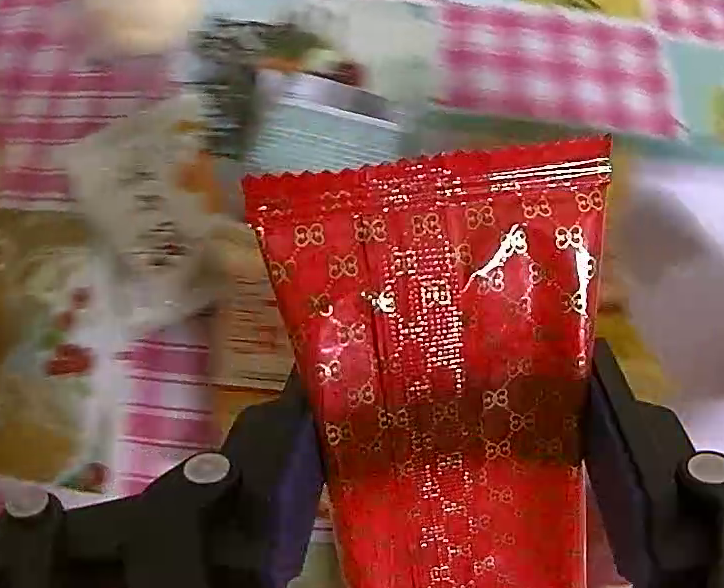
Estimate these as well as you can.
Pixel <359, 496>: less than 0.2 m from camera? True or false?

true

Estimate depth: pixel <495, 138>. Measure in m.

0.234 m

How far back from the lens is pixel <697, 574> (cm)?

6.5 cm

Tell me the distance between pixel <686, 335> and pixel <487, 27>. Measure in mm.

177 mm

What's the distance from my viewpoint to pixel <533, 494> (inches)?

4.2 in

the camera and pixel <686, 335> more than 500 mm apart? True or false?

false

